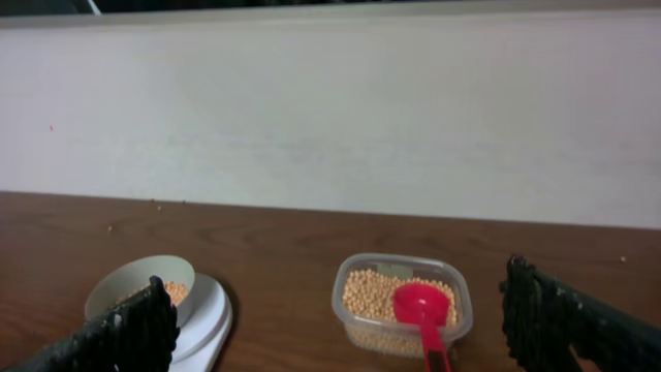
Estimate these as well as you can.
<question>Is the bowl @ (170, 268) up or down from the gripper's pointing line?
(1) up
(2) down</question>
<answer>2</answer>
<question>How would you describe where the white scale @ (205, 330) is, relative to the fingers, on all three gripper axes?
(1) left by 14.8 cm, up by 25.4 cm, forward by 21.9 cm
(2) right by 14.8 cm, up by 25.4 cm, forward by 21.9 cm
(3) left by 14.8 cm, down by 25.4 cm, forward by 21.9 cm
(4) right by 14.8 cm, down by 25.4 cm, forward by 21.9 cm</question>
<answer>3</answer>
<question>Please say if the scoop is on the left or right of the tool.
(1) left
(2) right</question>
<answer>2</answer>
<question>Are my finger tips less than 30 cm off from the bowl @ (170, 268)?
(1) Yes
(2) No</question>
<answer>2</answer>
